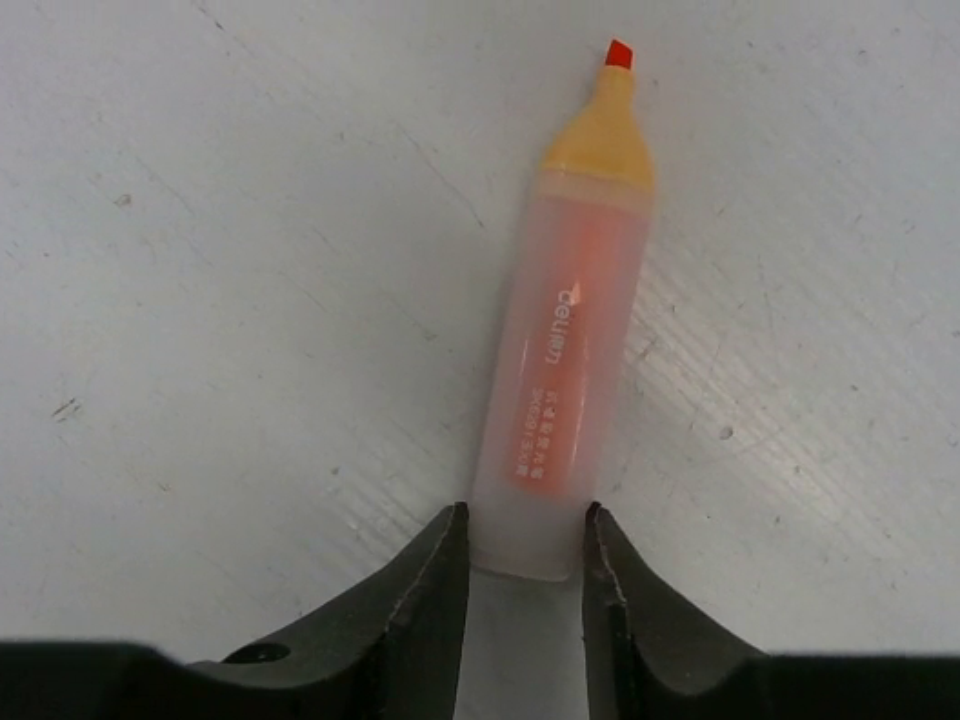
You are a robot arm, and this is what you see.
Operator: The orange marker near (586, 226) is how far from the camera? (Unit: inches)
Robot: The orange marker near (586, 226) lies at roughly 5.2 inches from the camera.
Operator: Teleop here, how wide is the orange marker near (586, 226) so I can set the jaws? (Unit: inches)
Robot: To grasp the orange marker near (586, 226), the gripper must open about 0.9 inches.
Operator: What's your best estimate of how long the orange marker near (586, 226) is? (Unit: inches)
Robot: End to end, the orange marker near (586, 226) spans about 4.2 inches.
